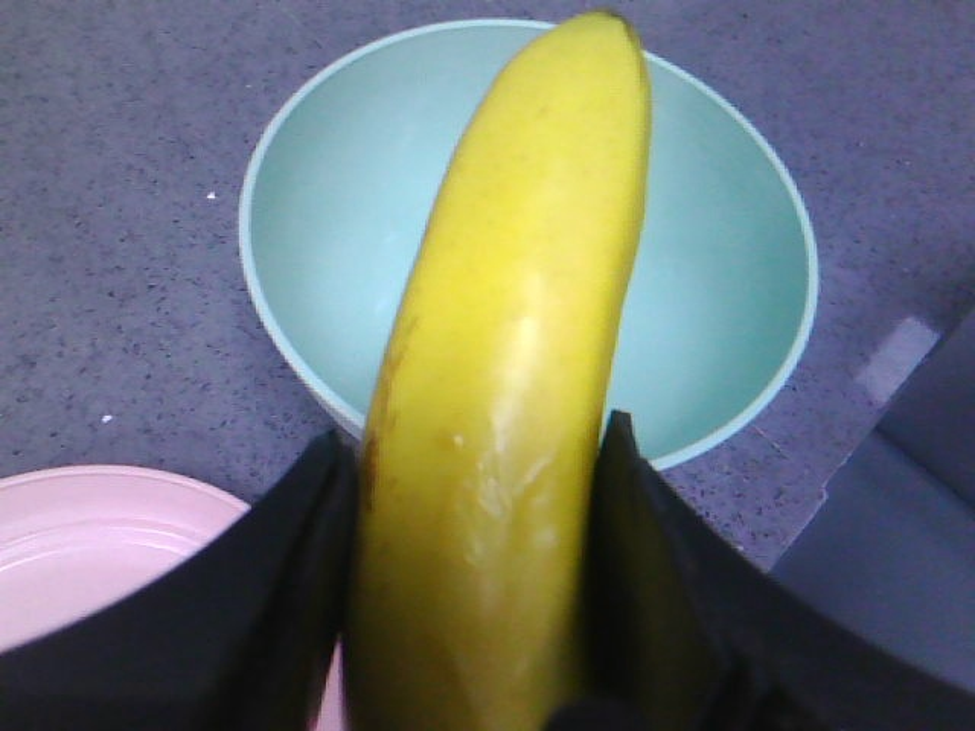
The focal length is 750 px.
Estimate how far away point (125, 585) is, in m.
0.264
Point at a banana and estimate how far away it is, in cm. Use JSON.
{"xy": [462, 638], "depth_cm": 10.0}
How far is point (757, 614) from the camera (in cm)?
7.7
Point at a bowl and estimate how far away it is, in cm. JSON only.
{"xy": [351, 160], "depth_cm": 30.7}
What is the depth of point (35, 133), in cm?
37.4
